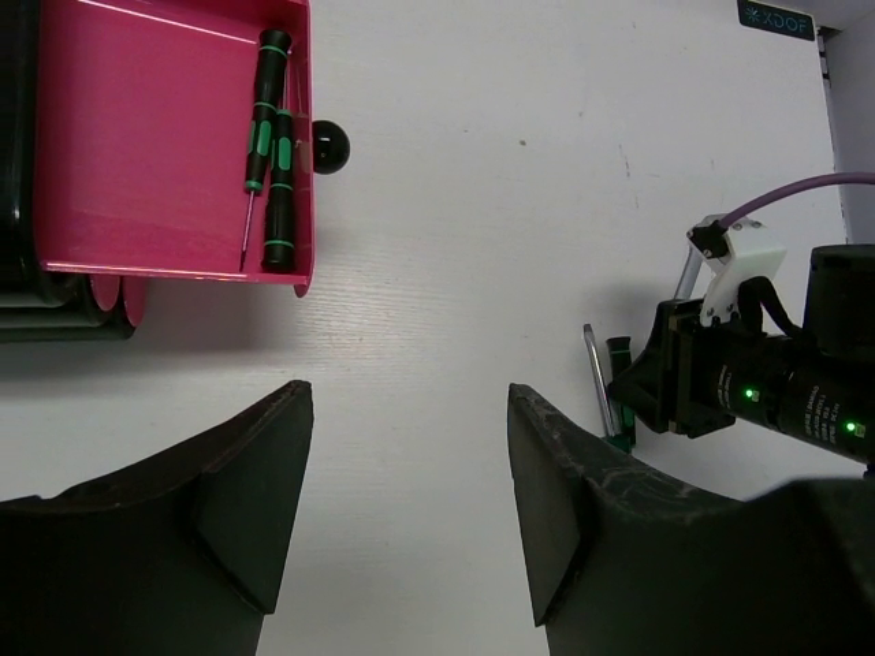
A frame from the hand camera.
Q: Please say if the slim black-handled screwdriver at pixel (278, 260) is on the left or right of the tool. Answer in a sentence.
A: To grasp the slim black-handled screwdriver at pixel (278, 260), the jaws have to slide left.
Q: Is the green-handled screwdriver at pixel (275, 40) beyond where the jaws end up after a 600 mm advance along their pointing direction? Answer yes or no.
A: no
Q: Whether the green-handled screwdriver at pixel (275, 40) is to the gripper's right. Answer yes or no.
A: no
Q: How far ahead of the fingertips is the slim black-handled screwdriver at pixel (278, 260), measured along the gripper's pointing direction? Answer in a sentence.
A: The approach depth from the fingertips to the slim black-handled screwdriver at pixel (278, 260) is about 5.2 in.
